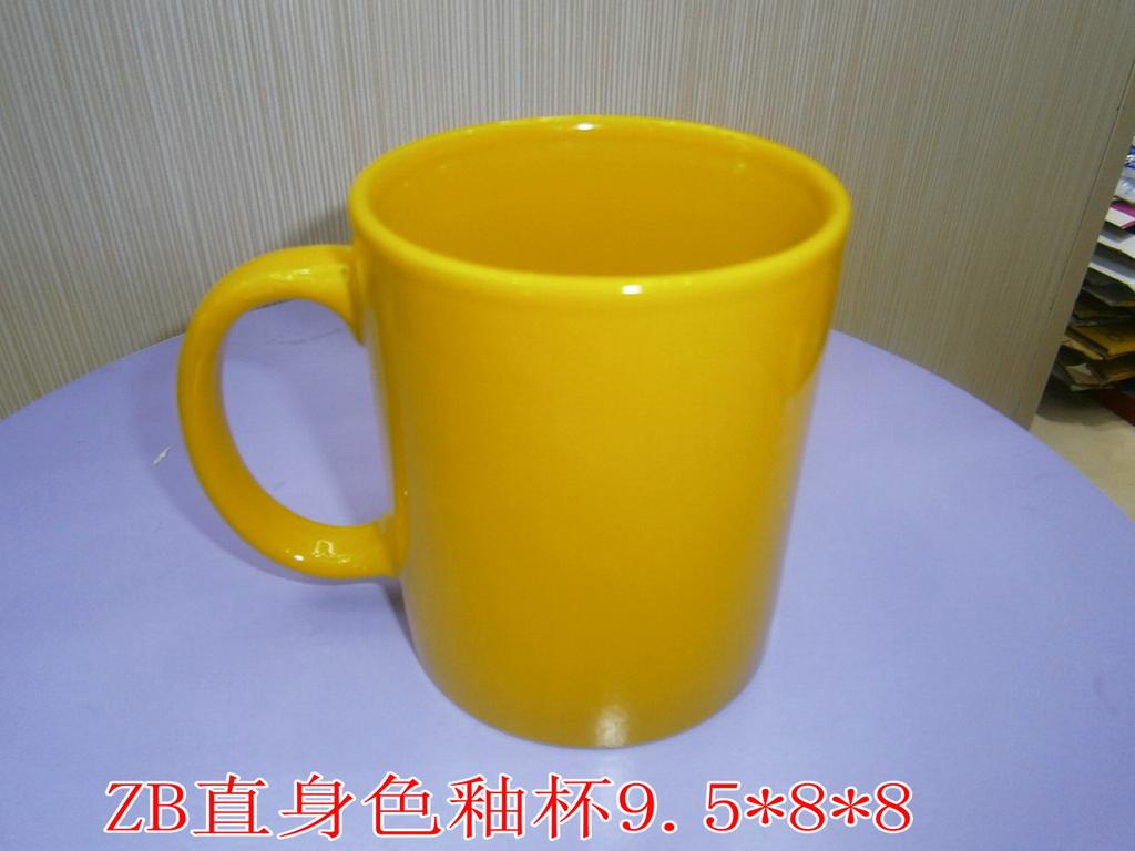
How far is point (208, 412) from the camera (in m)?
0.154
